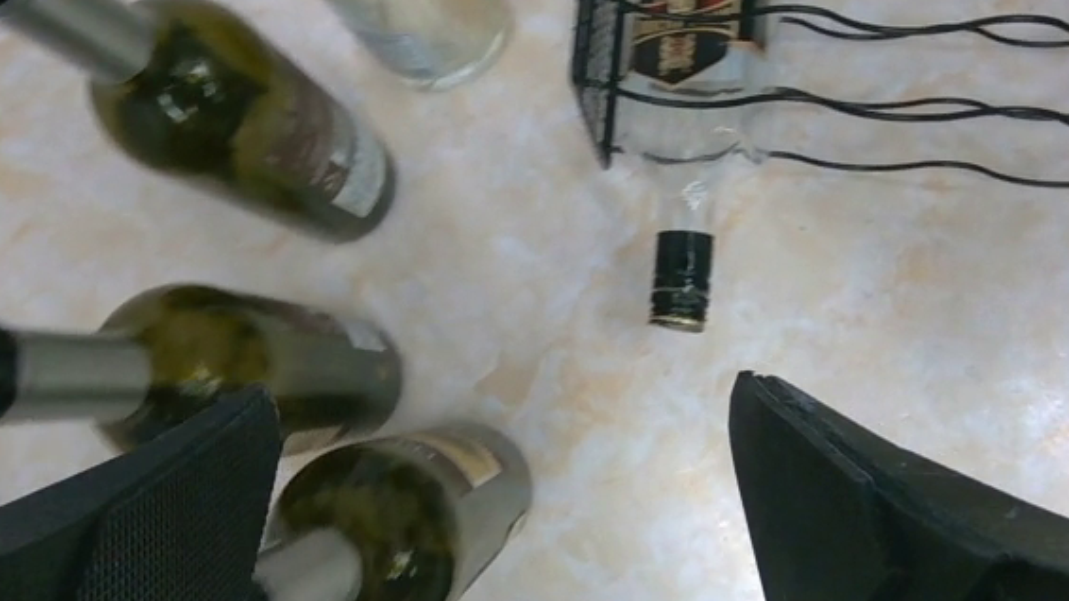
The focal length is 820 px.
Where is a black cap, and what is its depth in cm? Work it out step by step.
Position in the image: (680, 284)
Opposite edges: (677, 327), (686, 231)
Size in the image = sqrt((686 - 677)^2 + (327 - 231)^2) = 96 px
Actual size: about 4.7 cm
Depth = focal length * actual size / size in the image = 820 * 4.7 / 96 = 40.1 cm
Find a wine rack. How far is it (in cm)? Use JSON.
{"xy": [1032, 10], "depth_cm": 44.6}
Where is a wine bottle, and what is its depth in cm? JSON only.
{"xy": [208, 104], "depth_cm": 31.1}
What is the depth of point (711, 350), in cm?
45.7
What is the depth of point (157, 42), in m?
0.291
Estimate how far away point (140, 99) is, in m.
0.299
